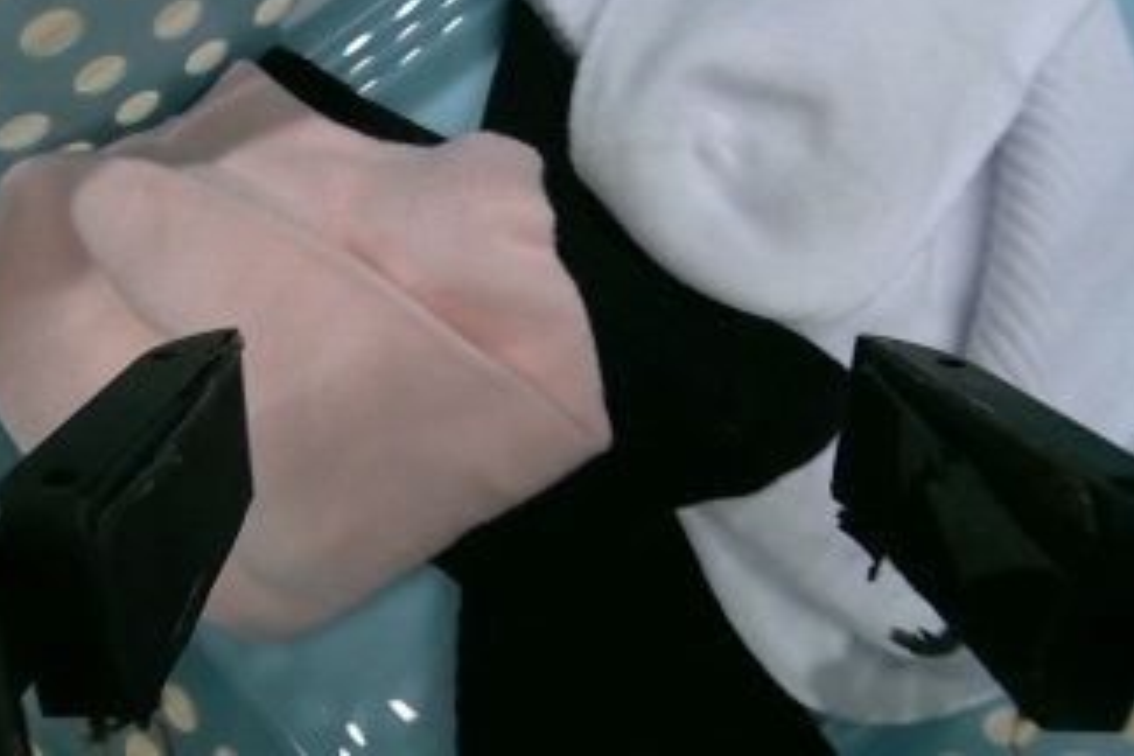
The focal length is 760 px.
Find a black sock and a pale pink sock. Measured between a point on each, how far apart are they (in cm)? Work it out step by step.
Black sock: at (645, 442), depth: about 13.0 cm
Pale pink sock: at (313, 351), depth: about 12.2 cm
Offset across the image: about 5.7 cm
Depth offset = 13.0 - 12.2 = 0.8 cm
Distance = sqrt(offset across the image^2 + depth offset^2) = sqrt(5.7^2 + 0.8^2) = 5.8 cm
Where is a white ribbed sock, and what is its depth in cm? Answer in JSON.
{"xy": [855, 110], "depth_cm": 13.2}
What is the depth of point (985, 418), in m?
0.073
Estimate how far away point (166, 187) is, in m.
0.117
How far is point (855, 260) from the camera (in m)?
0.140
